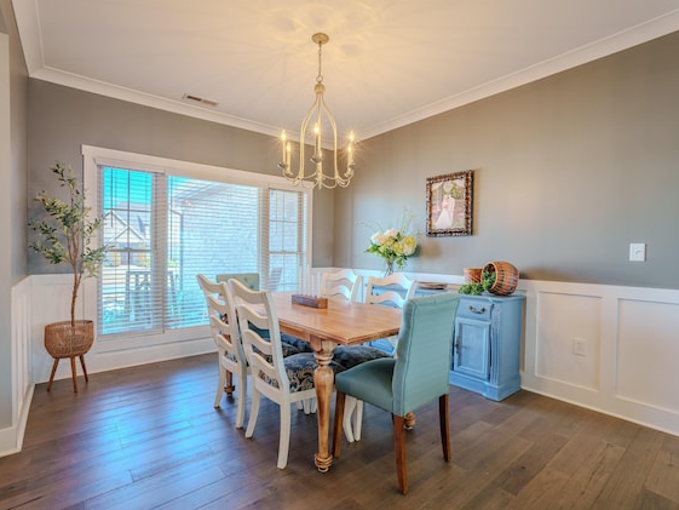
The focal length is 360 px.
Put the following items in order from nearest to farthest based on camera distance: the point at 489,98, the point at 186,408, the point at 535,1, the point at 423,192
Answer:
the point at 535,1
the point at 186,408
the point at 489,98
the point at 423,192

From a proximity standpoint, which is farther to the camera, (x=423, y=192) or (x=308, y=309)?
(x=423, y=192)

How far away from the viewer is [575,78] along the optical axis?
2787 millimetres

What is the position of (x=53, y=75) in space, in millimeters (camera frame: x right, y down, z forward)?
(-2499, -1567, 3158)

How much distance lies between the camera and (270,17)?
2.33 m

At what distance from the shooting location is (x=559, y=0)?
2.13 meters

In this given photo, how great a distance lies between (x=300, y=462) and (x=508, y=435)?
136 centimetres

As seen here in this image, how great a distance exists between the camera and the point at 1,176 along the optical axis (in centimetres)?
205

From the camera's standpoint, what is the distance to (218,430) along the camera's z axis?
7.74 feet

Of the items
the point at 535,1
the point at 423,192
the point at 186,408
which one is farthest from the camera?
the point at 423,192

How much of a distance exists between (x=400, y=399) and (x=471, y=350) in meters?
1.51

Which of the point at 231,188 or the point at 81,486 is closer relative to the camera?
the point at 81,486

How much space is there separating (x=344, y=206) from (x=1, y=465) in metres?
4.04

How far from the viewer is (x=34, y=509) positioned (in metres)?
1.65

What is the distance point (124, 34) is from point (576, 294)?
3.91 metres

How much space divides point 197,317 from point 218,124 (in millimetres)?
2218

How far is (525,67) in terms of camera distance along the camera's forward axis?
2.94 m

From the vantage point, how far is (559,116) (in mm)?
2879

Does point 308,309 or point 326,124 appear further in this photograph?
point 326,124

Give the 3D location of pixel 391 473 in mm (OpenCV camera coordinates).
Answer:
(281, 1173, 1919)

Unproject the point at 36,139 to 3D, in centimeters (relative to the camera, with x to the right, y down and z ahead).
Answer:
(-261, -99, 312)

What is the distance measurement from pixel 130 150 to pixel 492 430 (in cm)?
399

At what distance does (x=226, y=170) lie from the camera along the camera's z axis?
4.16 meters
